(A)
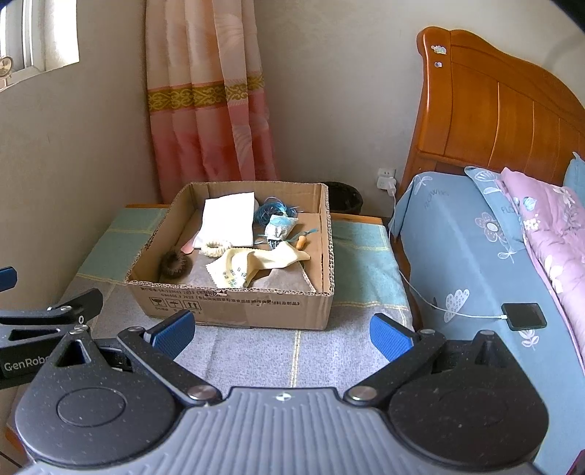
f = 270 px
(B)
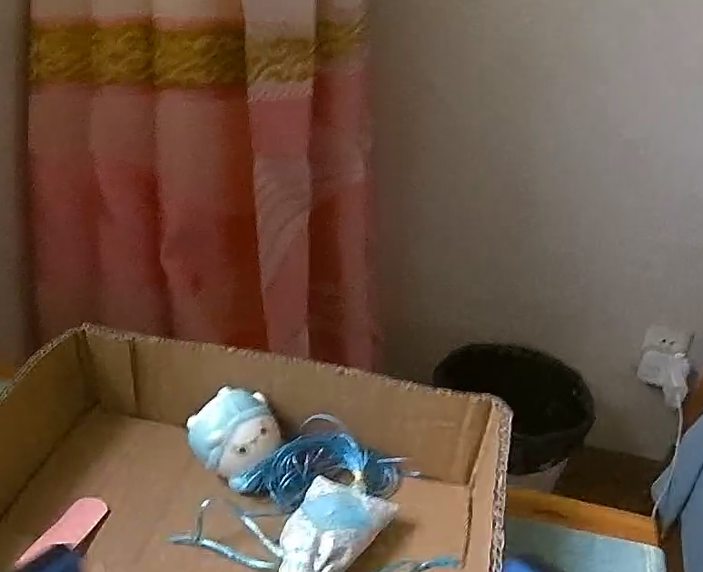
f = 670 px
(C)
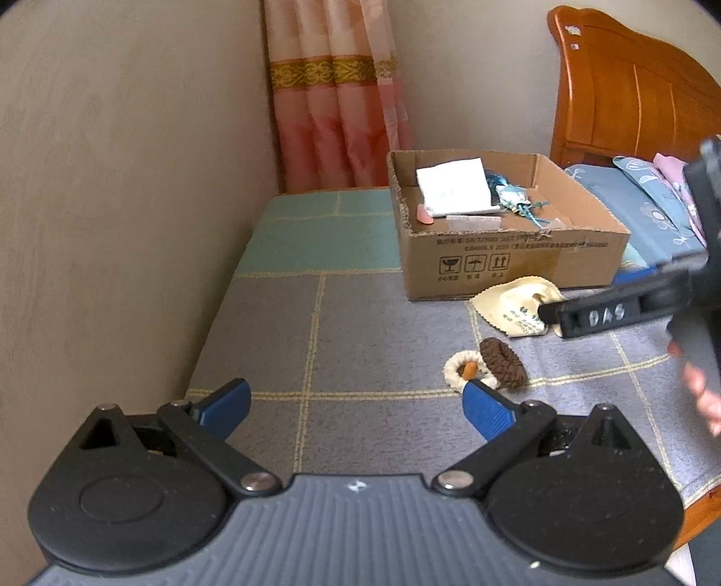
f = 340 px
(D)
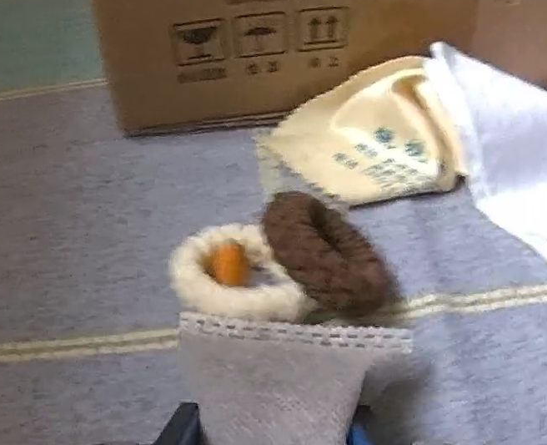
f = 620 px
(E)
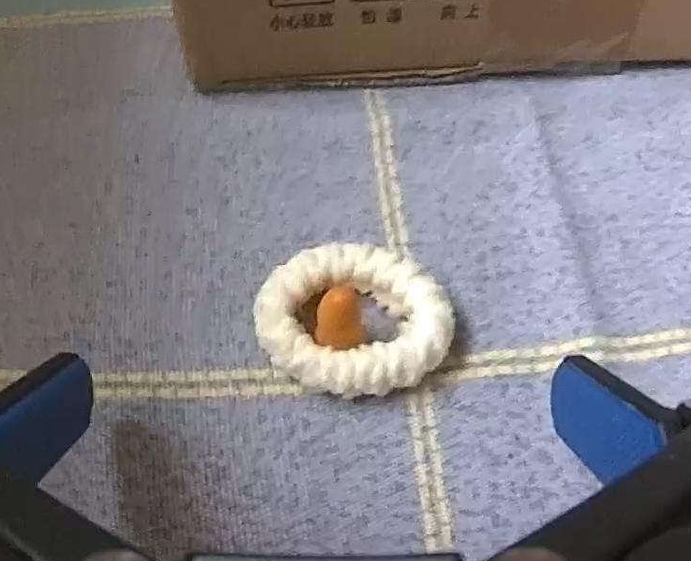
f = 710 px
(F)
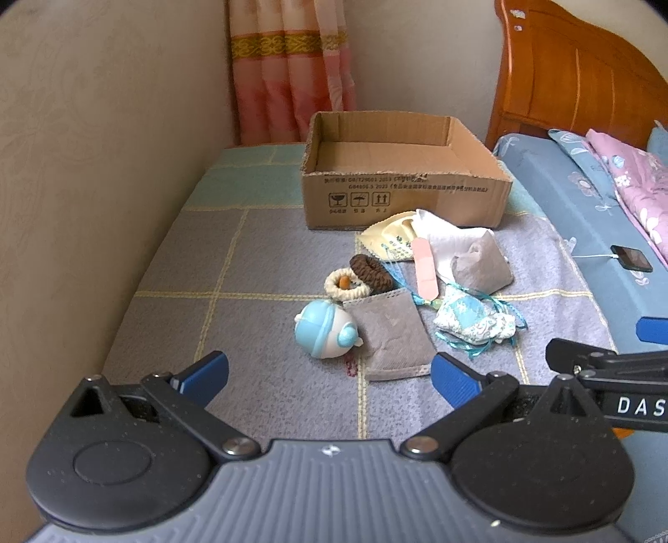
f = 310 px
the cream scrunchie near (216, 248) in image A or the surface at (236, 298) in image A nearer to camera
the surface at (236, 298) in image A
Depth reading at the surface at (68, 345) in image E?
17.1cm
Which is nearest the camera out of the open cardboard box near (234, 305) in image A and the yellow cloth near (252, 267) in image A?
the open cardboard box
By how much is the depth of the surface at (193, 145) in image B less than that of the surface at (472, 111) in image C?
37.4cm
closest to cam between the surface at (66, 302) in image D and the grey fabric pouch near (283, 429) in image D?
the grey fabric pouch near (283, 429) in image D
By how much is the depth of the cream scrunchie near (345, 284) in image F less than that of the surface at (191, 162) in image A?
43.4cm
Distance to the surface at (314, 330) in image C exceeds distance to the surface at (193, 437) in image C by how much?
22.9cm
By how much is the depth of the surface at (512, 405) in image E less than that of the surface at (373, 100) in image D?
7.1cm
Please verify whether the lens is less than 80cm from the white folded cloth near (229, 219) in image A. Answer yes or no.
yes
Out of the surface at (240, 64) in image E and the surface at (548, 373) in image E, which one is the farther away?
the surface at (240, 64) in image E
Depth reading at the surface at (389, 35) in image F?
86.3cm
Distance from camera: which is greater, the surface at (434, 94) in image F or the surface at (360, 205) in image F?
the surface at (434, 94) in image F
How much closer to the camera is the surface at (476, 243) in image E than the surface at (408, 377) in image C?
6.5cm
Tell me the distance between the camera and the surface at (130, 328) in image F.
27.5cm
